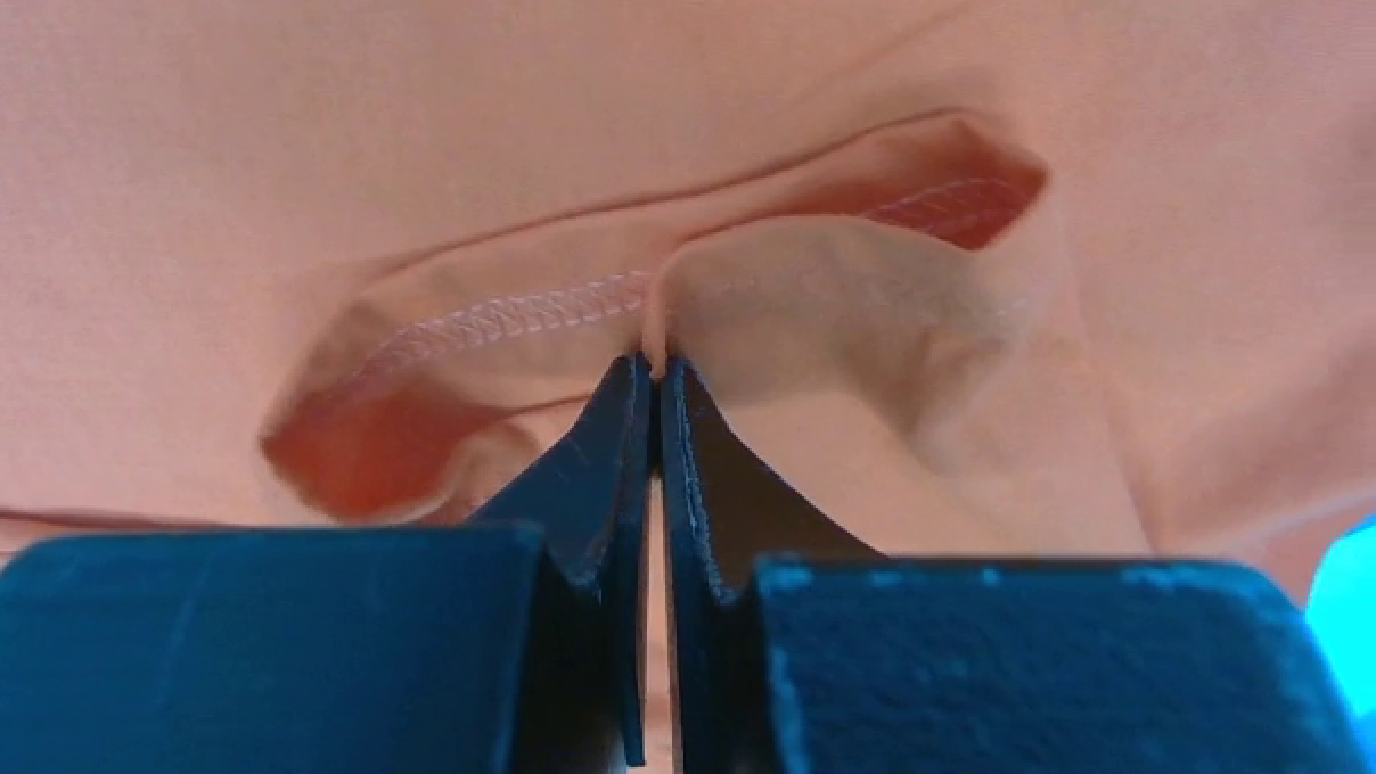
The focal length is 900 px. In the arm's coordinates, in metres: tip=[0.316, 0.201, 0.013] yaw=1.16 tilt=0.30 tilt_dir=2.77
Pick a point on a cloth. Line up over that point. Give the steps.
Cloth: at (390, 71)
Spot straight below the gripper: (657, 368)
Offset right in the picture ≈ -0.036 m
Offset up in the picture ≈ 0.053 m
Picture right, in the arm's axes = (cos(yaw), sin(yaw)) = (cos(1.16), sin(1.16)) = (0.399, 0.917)
Picture up, in the arm's axes = (-sin(yaw), cos(yaw)) = (-0.917, 0.399)
Move = offset right × picture right + offset up × picture up = -0.036 × (0.399, 0.917) + 0.053 × (-0.917, 0.399) = (-0.063, -0.012) m
New position = tip + move = (0.316, 0.201) + (-0.063, -0.012) = (0.253, 0.189) m
Length of the move = √((-0.063)² + (-0.012)²) = 0.064 m
Lined up before the move (within 0.02 m)? 0.064 ≥ 0.02, so no
